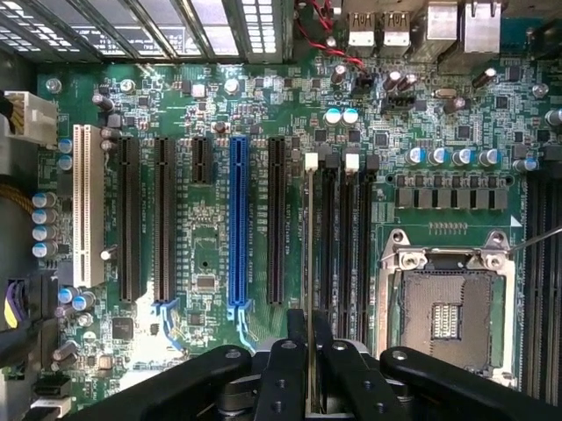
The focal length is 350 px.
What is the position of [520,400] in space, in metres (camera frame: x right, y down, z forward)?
(0.055, 0.042, 0.078)

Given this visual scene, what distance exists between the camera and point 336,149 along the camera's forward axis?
0.632 feet

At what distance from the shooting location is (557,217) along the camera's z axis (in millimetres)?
188

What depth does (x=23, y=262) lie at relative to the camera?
18.8 cm

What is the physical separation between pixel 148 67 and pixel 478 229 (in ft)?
0.673

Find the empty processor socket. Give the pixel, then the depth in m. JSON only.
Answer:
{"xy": [447, 311], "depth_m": 0.192}

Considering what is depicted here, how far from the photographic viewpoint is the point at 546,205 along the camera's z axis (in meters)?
0.190

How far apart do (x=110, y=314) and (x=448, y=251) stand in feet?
0.632

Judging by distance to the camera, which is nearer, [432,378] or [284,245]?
[432,378]

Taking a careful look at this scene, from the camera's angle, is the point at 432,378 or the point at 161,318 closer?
the point at 432,378

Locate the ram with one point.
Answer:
[309, 263]

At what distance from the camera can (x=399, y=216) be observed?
0.630 ft

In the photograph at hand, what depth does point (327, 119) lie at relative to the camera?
18.4 cm

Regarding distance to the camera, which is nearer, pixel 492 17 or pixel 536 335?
pixel 492 17

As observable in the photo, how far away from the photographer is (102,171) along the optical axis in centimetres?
18.9

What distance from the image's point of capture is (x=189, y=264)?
0.195 m

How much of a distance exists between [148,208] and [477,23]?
190mm

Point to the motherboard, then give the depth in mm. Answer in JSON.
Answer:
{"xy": [211, 246], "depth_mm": 194}

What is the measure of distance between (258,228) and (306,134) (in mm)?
59

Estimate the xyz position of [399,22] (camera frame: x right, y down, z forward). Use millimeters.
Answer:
(60, -97, 173)
